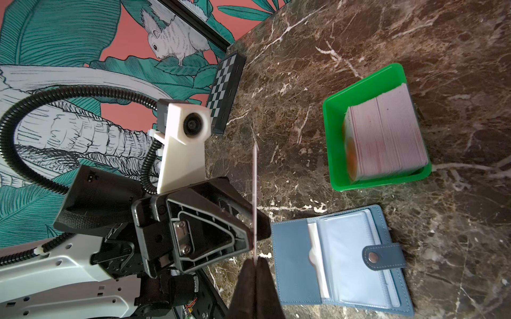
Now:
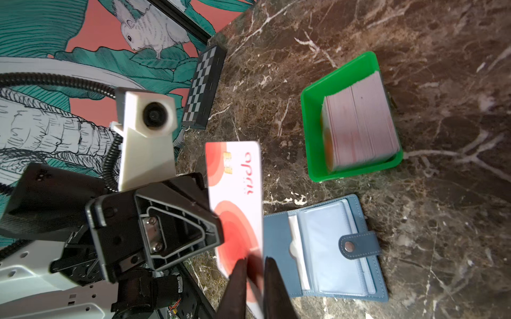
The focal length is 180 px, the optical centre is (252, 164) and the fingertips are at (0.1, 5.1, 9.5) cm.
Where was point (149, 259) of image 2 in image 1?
[177, 260]
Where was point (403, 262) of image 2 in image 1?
[430, 276]
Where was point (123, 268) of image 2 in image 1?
[162, 264]
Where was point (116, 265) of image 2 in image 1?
[157, 261]
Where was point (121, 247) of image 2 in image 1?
[161, 244]
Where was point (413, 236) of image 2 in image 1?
[442, 250]
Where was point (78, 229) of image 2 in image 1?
[118, 226]
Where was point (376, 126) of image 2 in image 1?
[402, 138]
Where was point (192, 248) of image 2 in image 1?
[220, 252]
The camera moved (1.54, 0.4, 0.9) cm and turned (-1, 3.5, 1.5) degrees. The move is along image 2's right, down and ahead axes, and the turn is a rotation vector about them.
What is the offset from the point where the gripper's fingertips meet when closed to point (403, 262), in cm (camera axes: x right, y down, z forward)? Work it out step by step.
Match in image 1: (430, 276)
Lens distortion: small
With the camera's turn undone = (430, 276) rotated by (1, -3.5, -1.5) degrees = (410, 261)
Disparity in x = 410 - 403 = 7 px, too small to triangulate
Estimated depth ≈ 18.1 cm
Right of the camera ≈ 15.3 cm
Down from the camera ≈ 9.2 cm
From the fingertips = (right, down, depth) - fingertips = (15.3, 9.2, 18.1) - (0.1, 5.1, 9.5) = (15.2, 4.1, 8.6) cm
Between the fingers? no
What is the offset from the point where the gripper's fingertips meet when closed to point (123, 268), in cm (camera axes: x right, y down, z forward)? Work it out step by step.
Match in image 1: (162, 264)
Lens distortion: small
With the camera's turn undone = (162, 264) rotated by (1, -3.5, -1.5) degrees = (151, 266)
Disparity in x = 151 - 123 = 28 px
Pixels from centre = 151 - 252 = -101 px
Depth = (focal length · move right - pixels from centre · move ahead) / disparity = (180 · 1.54 - (-101) · 0.9) / 28 = (277.2 - (-90.9)) / 28 = 368.1 / 28 = 13.1 cm
Right of the camera ≈ -9.4 cm
Down from the camera ≈ 7.1 cm
From the fingertips = (right, down, depth) - fingertips = (-9.4, 7.1, 13.1) - (0.1, 5.1, 9.5) = (-9.5, 2.0, 3.6) cm
Between the fingers? no
